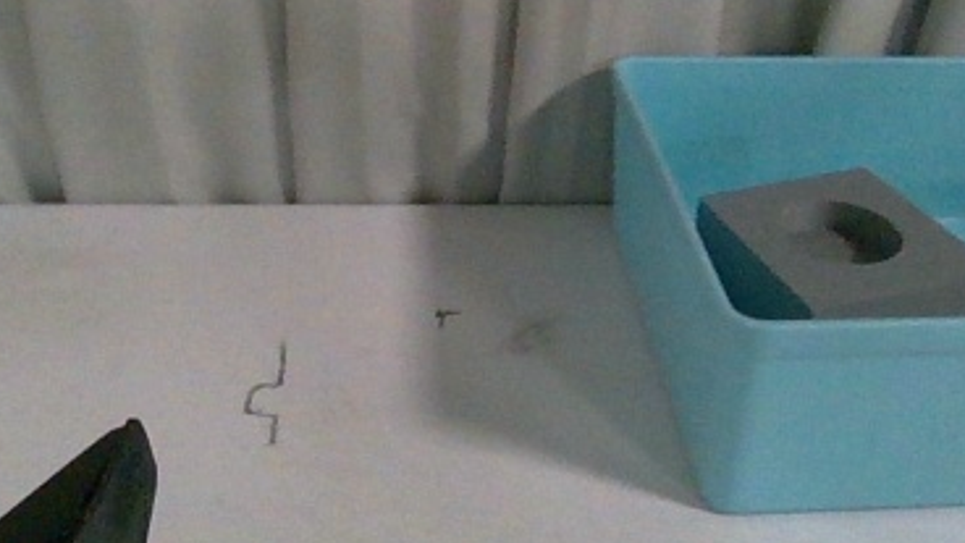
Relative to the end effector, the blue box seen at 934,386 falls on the right.
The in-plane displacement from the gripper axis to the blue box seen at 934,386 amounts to 16 centimeters to the right and 17 centimeters down.
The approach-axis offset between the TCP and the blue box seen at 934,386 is 22 centimeters.
